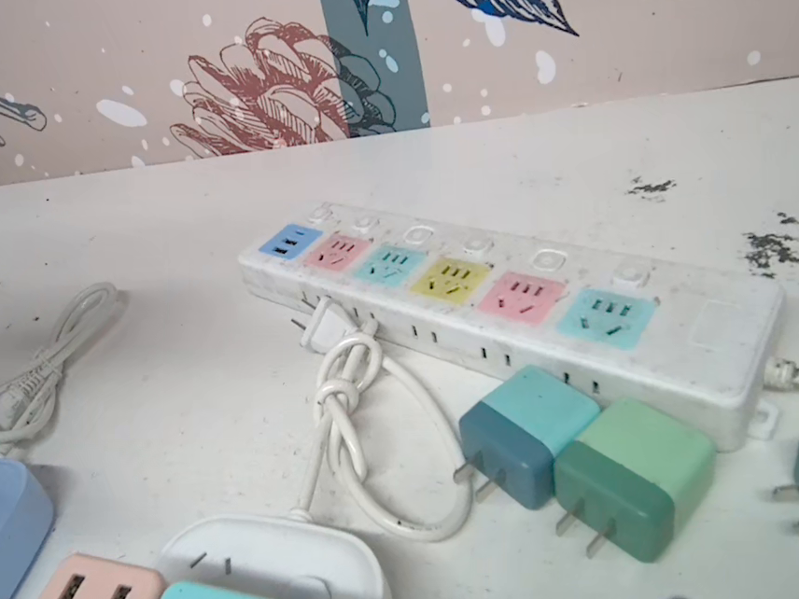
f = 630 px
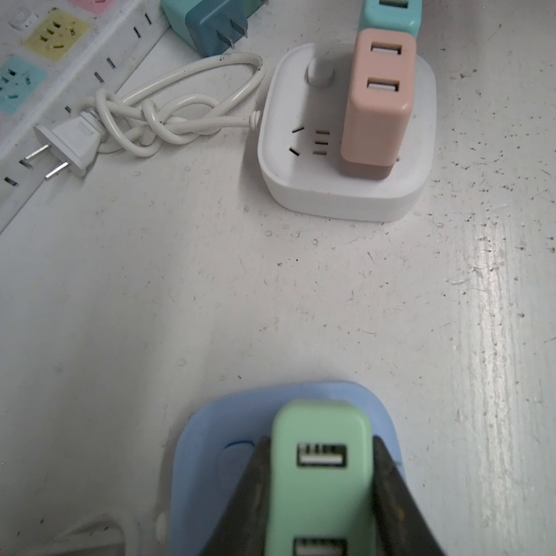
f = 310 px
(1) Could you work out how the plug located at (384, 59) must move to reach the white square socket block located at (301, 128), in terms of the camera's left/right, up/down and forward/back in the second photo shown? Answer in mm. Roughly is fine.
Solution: 37 mm to the left, then 5 mm down, then 51 mm forward
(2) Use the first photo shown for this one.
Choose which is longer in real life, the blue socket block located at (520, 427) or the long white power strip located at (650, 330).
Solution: the long white power strip
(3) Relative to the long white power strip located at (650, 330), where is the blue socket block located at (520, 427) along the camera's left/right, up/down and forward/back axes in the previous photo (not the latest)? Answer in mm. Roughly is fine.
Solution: 62 mm to the left, then 36 mm down, then 17 mm back
